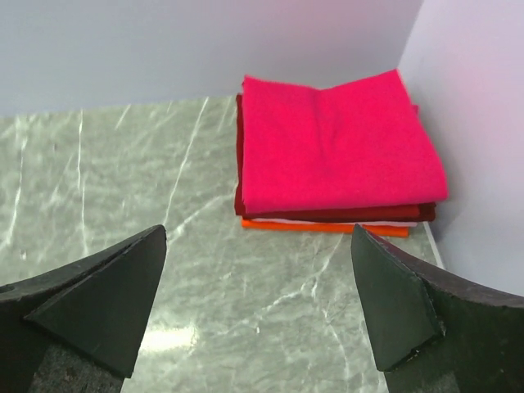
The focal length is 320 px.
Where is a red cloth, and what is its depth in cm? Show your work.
Position in the image: (346, 146)
Edges: (244, 145), (427, 137)
Size in pixels = √((427 − 244)² + (145 − 137)²) = 183 px
Physical size ≈ 25.1 cm
Depth = focal length × physical size / size in pixels = 320 × 25.1 / 183 = 43.9 cm
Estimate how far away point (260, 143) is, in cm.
43.7
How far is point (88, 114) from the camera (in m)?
0.606
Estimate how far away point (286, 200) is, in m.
0.400
